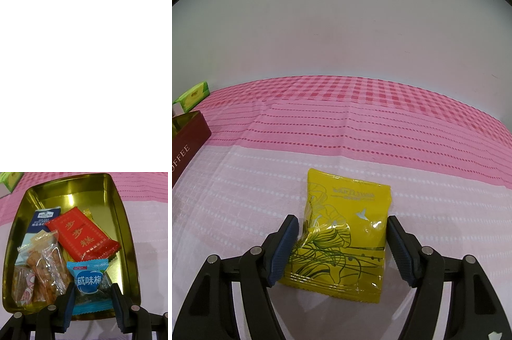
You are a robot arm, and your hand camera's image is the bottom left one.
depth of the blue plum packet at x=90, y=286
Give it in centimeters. That's 10.9 centimeters.
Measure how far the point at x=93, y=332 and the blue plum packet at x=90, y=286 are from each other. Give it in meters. They're about 0.085 meters apart.
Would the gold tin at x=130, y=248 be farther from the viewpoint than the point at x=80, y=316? Yes.
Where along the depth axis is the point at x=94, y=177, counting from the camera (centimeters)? The camera is 18.7 centimeters from the point at x=94, y=177.
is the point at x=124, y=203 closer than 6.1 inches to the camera No.
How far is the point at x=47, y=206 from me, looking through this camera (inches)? That's 8.9 inches.
